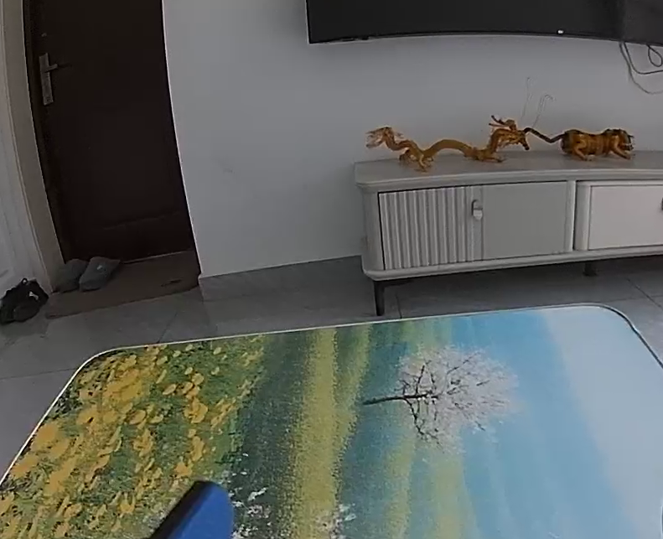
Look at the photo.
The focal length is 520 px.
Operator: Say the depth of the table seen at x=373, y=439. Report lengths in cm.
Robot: 35.1
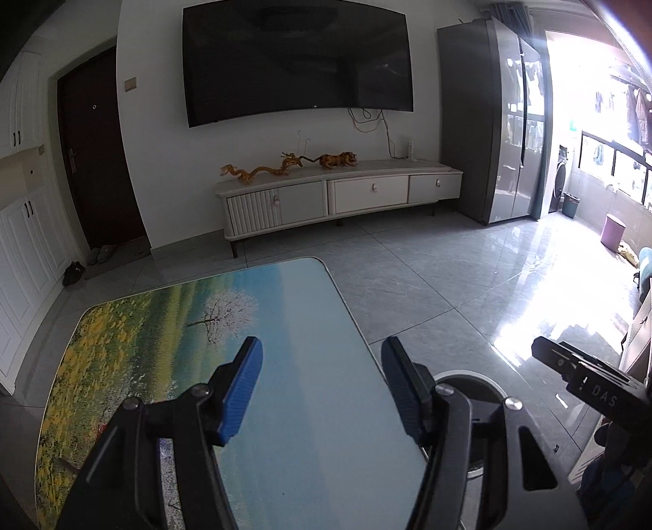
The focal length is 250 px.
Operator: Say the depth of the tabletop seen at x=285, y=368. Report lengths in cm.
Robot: 28.8
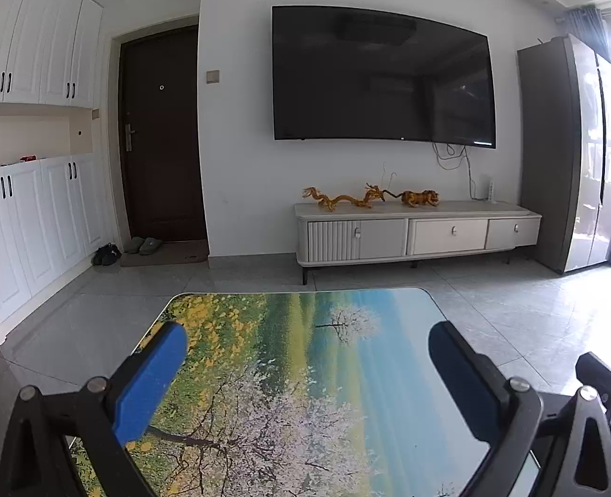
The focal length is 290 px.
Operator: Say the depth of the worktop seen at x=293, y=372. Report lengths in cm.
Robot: 40.6
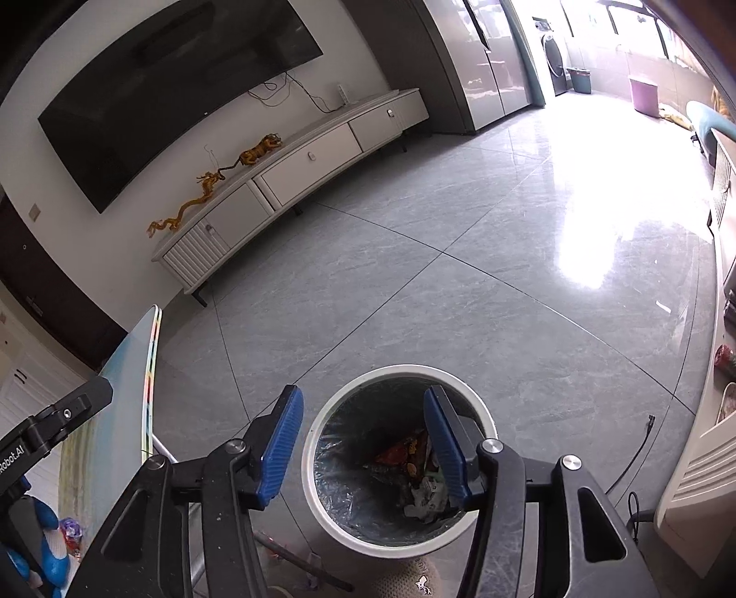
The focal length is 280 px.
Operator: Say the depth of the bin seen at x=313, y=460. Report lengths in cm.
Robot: 35.0
